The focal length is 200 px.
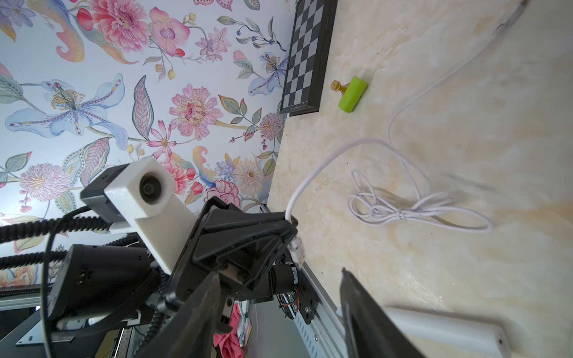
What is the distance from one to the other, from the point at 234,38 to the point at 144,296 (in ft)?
2.11

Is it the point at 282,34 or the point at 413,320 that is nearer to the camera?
the point at 413,320

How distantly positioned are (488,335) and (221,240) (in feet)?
0.86

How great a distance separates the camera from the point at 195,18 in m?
0.56

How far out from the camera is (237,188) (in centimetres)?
74.4

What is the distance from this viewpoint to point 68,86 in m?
0.49

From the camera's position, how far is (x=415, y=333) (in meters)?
0.24

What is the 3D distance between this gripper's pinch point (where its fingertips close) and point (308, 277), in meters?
0.41

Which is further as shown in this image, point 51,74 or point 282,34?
point 282,34

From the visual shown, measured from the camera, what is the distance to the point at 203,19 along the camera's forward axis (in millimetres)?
562

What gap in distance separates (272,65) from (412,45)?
1.501 feet

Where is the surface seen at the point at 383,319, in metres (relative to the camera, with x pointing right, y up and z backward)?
(0.033, -0.044, -0.063)

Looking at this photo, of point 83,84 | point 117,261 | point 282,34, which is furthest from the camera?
point 282,34

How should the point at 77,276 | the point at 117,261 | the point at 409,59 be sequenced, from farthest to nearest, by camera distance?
the point at 409,59
the point at 117,261
the point at 77,276

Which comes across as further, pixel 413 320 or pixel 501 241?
pixel 413 320

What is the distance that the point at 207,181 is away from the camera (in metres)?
0.69

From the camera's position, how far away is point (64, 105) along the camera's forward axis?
1.624 feet

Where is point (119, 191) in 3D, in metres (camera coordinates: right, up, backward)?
(-0.096, -0.011, -0.119)

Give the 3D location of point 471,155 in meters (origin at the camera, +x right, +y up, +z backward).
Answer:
(0.218, 0.017, -0.227)

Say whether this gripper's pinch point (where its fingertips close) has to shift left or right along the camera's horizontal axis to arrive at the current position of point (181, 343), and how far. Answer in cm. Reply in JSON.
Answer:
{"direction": "left", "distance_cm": 2.9}

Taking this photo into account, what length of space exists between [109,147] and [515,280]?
80.4 cm

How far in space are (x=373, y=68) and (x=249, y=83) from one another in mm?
410

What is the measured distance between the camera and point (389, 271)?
0.30 m

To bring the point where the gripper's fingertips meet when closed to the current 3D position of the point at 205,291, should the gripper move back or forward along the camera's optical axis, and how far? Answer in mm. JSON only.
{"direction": "back", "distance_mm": 18}

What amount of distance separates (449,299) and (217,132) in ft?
2.11

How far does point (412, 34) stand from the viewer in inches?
12.03

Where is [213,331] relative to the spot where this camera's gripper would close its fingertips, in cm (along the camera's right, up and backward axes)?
(-2.4, -0.2, 2.4)
